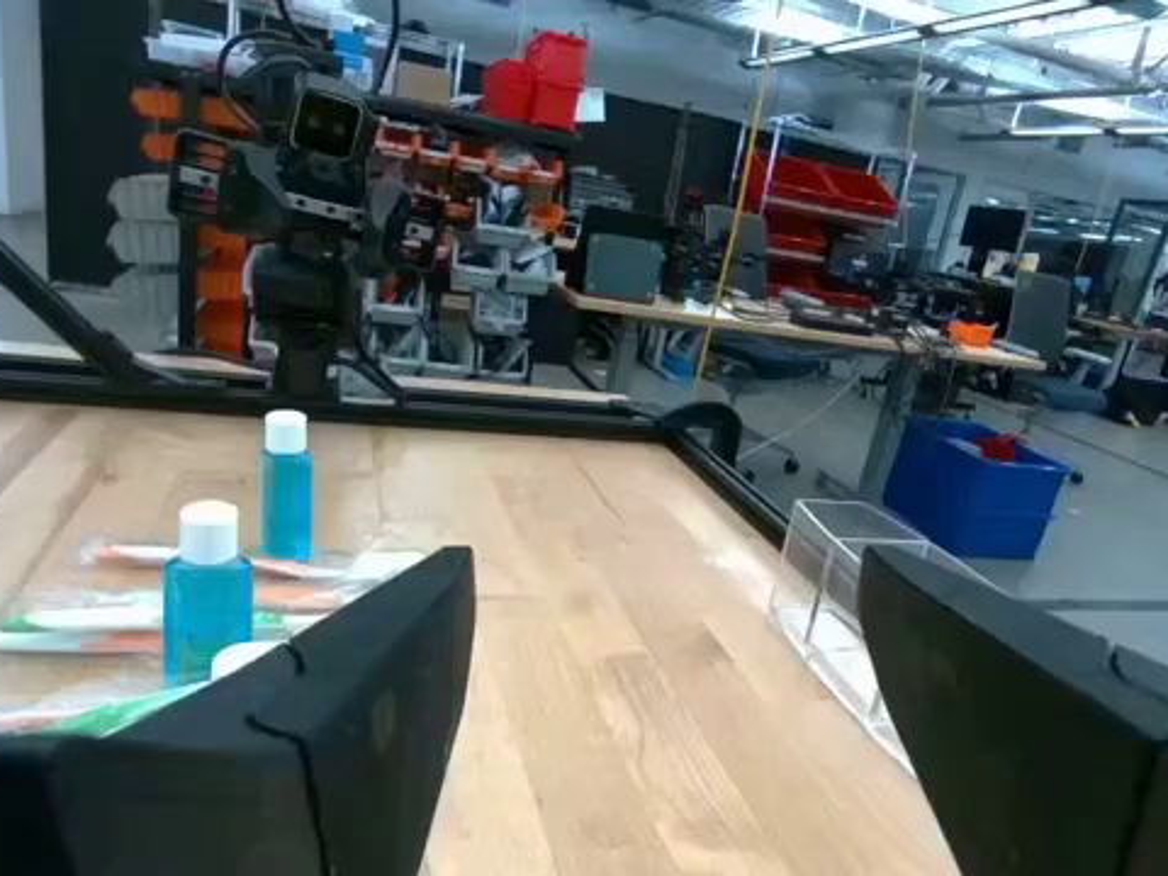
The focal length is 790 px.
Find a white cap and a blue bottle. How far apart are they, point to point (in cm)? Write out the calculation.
White cap: pixel (210, 519), depth ≈ 32.2 cm
Blue bottle: pixel (205, 573), depth ≈ 32.6 cm
Gap across the image ≈ 2.3 cm
Depth gap = 32.6 − 32.2 = 0.4 cm
Straight-line distance = √(gap across the image² + depth gap²) = √(2.3² + 0.4²) = 2.3 cm
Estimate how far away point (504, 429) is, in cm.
77.9
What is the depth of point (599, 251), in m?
2.394
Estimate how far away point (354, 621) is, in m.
0.079
